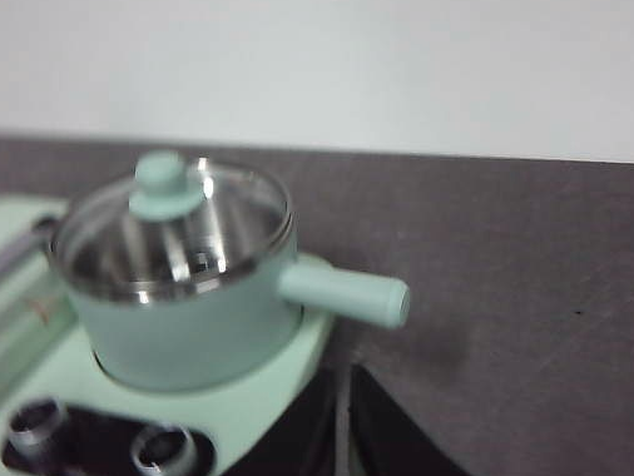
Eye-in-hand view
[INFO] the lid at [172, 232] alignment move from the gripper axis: 11 cm left, 5 cm down
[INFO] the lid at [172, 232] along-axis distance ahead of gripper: 24 cm
